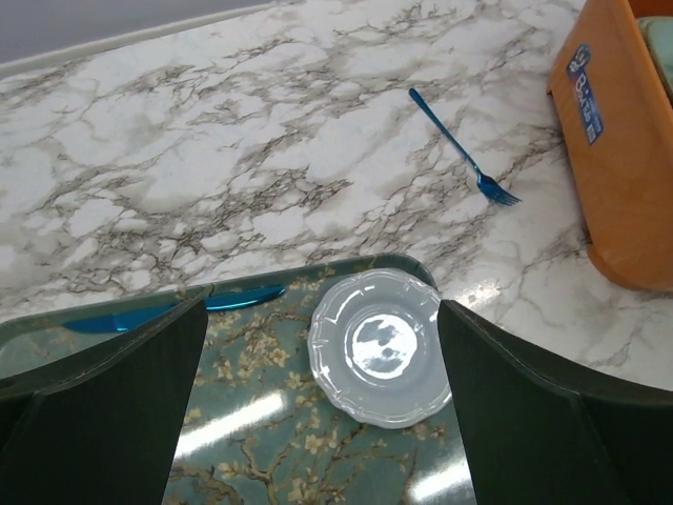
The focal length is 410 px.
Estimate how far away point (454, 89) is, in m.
0.558
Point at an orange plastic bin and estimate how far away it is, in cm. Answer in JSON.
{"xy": [606, 88], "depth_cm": 41.7}
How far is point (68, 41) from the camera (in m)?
0.553
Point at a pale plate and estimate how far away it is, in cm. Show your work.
Location: (374, 352)
Opposite edges: (368, 270), (386, 427)
Span in pixels = √((386 - 368)² + (427 - 270)²) = 158 px
Real span ≈ 14.7 cm
Distance from the camera = focal length · real span / span in pixels = 410 · 14.7 / 158 = 38.1 cm
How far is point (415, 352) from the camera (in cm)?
39.6
